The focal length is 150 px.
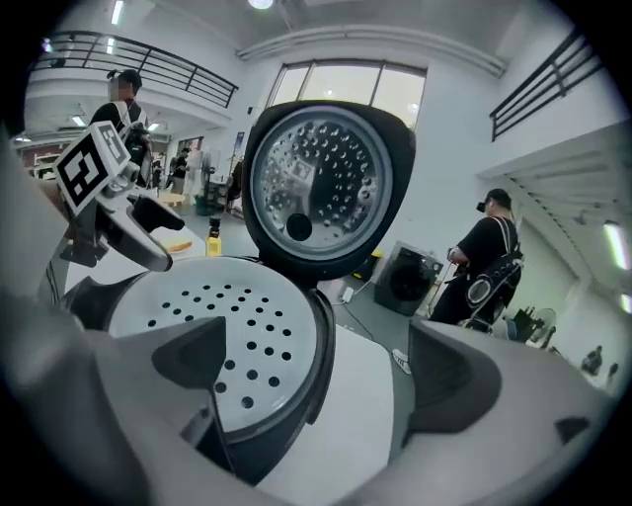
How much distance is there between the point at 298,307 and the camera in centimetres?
19.3

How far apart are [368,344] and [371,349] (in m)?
0.017

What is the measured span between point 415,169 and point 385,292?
1976mm

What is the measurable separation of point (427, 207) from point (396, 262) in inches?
46.50

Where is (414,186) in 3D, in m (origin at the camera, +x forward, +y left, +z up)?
(2.043, -1.563, 1.031)

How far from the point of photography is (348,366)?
0.306 meters

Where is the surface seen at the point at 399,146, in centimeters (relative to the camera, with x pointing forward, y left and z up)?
(14.1, -9.7, 12.1)

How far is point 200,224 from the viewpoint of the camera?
2486mm

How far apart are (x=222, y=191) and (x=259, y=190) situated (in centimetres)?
410.4

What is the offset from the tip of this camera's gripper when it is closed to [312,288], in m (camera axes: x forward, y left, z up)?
(0.142, 0.000, -0.011)

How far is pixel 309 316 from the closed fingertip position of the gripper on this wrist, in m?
0.079

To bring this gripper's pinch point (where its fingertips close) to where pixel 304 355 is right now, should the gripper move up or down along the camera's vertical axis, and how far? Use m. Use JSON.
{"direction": "down", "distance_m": 0.055}

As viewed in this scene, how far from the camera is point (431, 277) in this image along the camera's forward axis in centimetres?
155.7

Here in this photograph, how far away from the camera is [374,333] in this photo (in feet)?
4.453

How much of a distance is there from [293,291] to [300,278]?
4.1 centimetres

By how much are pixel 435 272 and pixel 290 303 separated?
78.65 inches

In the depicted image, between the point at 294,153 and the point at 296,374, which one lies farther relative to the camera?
the point at 294,153

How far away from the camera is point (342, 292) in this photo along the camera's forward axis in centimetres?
188.5

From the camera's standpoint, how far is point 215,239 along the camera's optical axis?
1.271ft

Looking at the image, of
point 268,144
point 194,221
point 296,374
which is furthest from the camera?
point 194,221

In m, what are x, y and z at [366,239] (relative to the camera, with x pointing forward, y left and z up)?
(0.197, -0.068, 0.015)

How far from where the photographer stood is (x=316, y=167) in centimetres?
20.2

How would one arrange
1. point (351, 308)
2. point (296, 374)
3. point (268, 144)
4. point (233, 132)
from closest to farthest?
1. point (296, 374)
2. point (268, 144)
3. point (351, 308)
4. point (233, 132)

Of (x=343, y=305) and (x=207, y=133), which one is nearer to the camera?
(x=343, y=305)

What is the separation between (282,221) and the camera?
25.2 cm

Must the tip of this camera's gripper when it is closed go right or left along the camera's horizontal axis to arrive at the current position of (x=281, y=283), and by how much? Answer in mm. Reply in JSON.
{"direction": "left", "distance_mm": 46}

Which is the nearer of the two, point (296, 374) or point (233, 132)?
point (296, 374)
